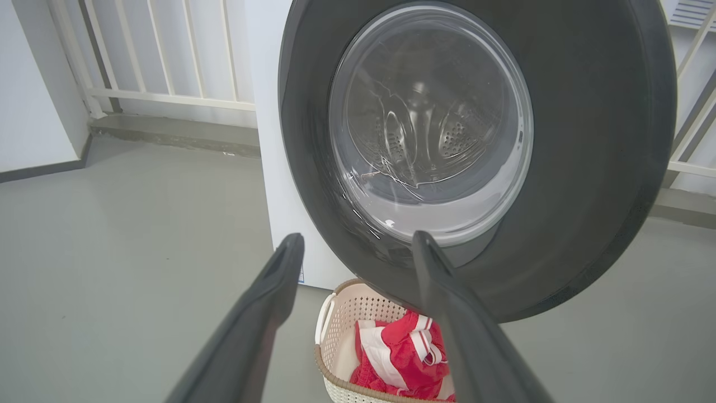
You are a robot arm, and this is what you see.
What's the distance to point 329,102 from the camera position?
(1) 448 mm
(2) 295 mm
(1) 448 mm

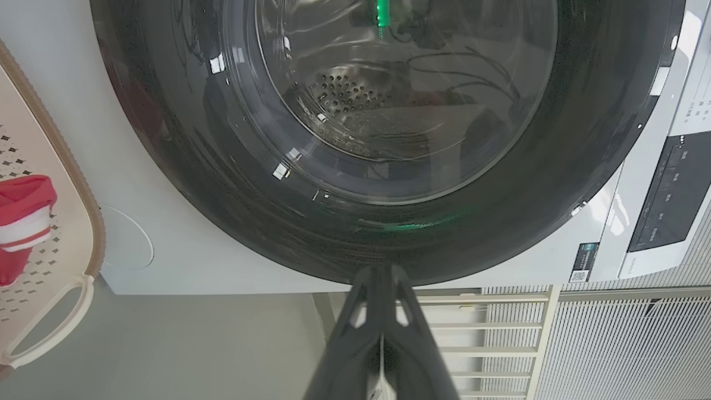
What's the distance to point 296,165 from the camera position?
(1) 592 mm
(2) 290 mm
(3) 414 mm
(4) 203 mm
(3) 414 mm

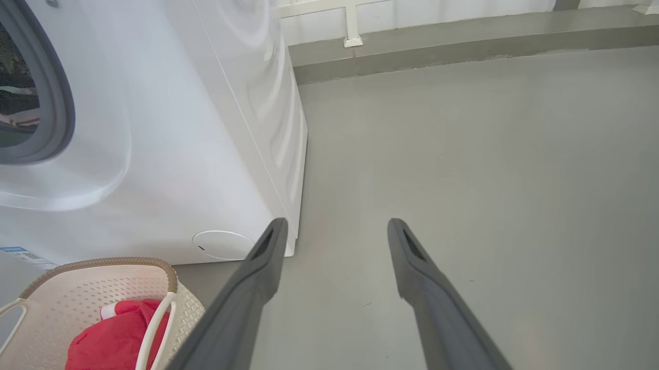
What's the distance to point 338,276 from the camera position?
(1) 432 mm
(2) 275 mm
(1) 432 mm

